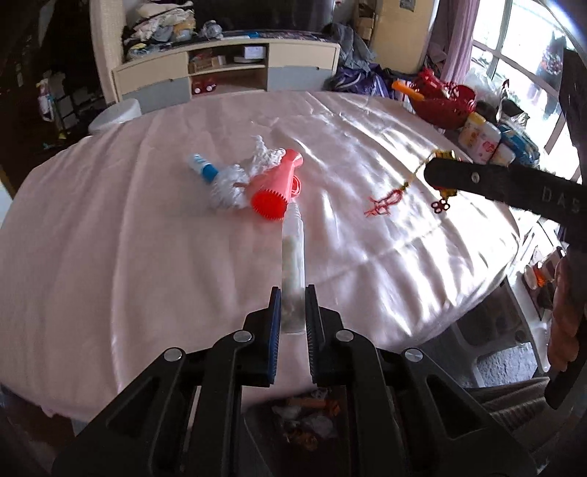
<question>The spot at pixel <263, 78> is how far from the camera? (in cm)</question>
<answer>Roughly 123.8 cm.</answer>
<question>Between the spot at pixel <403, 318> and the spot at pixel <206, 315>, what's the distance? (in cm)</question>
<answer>I get 16.2 cm.</answer>
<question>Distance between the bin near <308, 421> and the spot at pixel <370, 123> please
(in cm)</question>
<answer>Approximately 62.8 cm.</answer>
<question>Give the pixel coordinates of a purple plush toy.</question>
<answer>I can't tell, because I don't see any purple plush toy.</answer>
